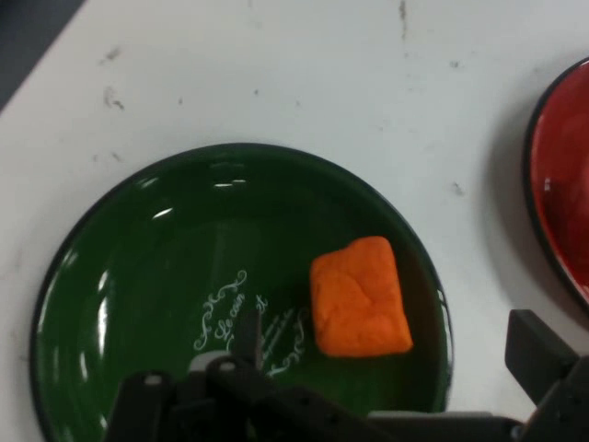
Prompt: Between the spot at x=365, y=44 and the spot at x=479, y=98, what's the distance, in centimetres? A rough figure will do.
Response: Close to 9 cm.

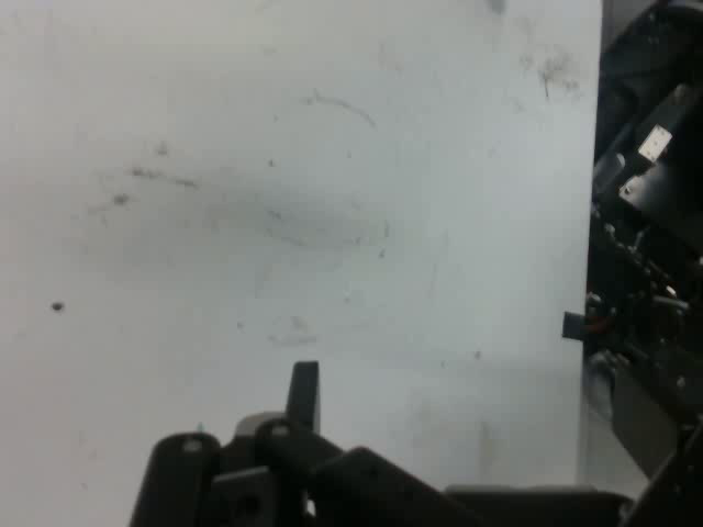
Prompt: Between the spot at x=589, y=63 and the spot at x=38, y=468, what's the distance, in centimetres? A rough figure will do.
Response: Close to 47 cm.

